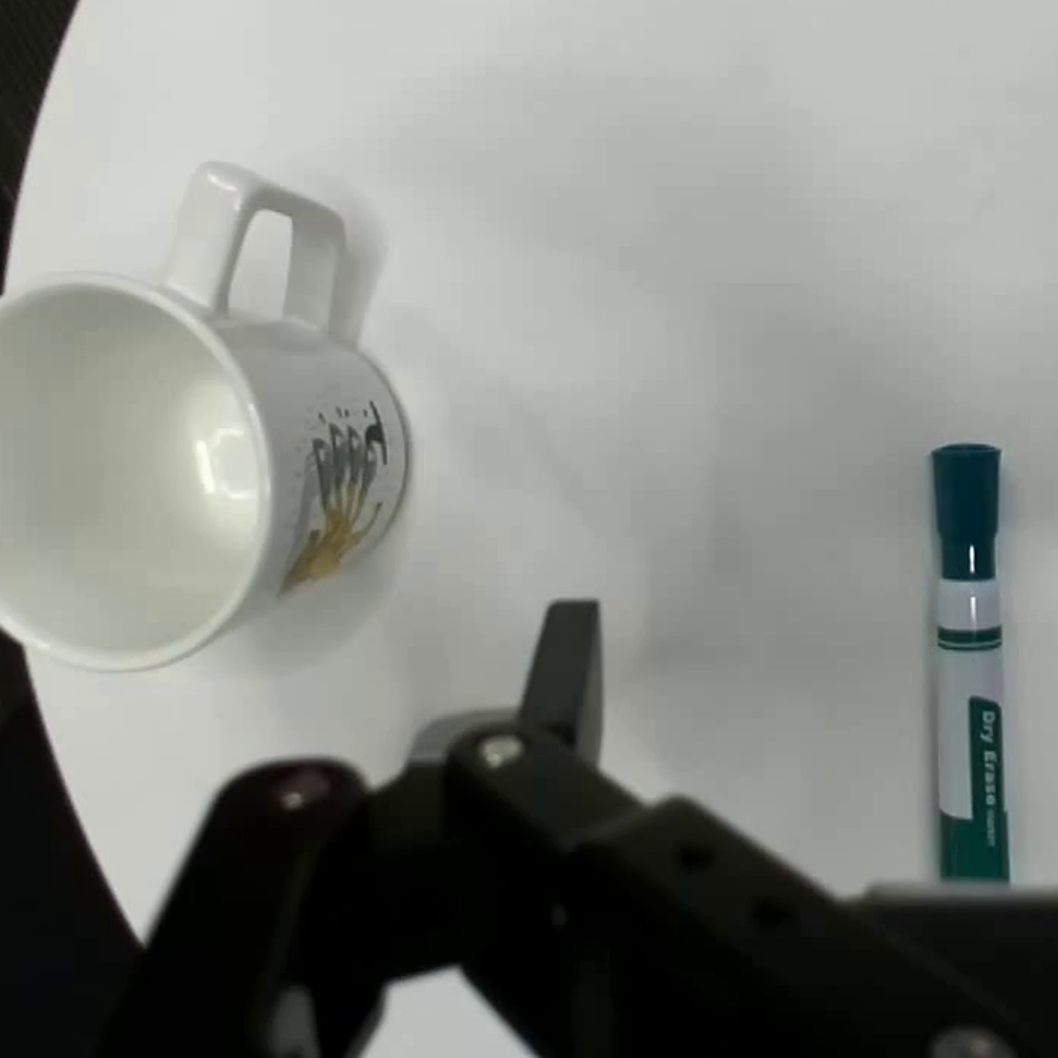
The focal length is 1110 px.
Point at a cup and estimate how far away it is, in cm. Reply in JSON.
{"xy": [165, 432], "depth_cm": 33.1}
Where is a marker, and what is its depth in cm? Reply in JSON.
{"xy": [972, 821], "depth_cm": 30.2}
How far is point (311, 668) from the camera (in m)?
0.357
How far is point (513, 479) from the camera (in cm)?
33.4
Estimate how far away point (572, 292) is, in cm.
32.4
